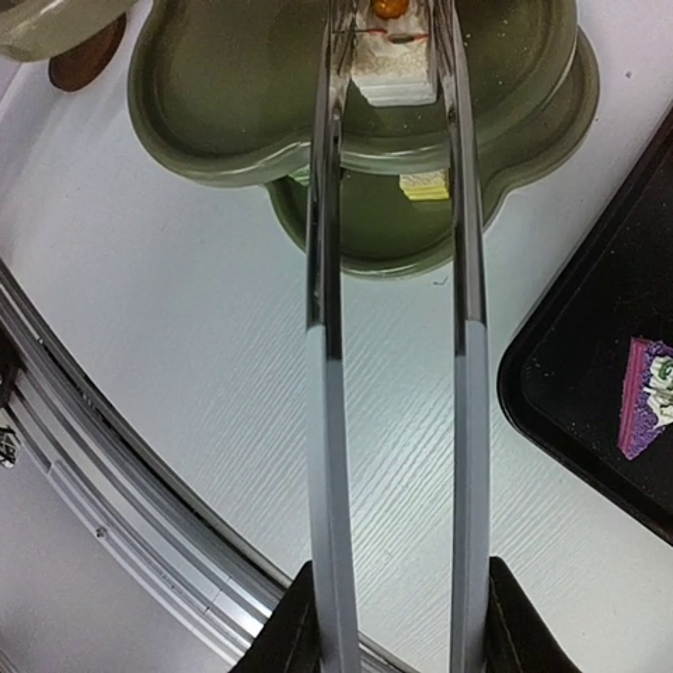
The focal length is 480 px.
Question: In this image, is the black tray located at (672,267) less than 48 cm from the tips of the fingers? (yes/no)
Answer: yes

